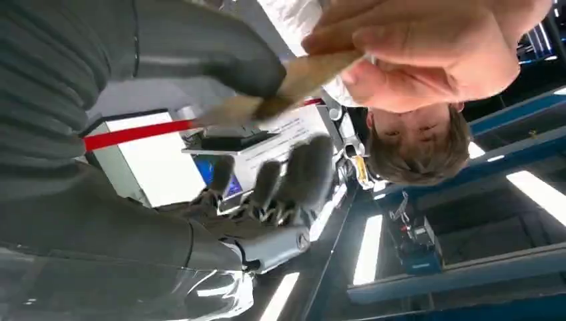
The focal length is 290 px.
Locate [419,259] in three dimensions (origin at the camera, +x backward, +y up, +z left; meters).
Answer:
(-2.047, -0.688, -0.971)

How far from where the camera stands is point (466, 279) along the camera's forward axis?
74.46 inches

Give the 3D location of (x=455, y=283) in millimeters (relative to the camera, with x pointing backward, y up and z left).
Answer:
(-1929, -817, -1162)

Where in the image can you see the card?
[294,84]

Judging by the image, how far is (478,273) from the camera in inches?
72.71

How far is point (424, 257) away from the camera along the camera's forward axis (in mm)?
2034

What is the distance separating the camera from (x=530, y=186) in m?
2.440

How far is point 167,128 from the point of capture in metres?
1.264

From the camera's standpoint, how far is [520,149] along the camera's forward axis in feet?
10.237

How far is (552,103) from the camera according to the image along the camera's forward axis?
3440 millimetres

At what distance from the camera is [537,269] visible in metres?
1.677
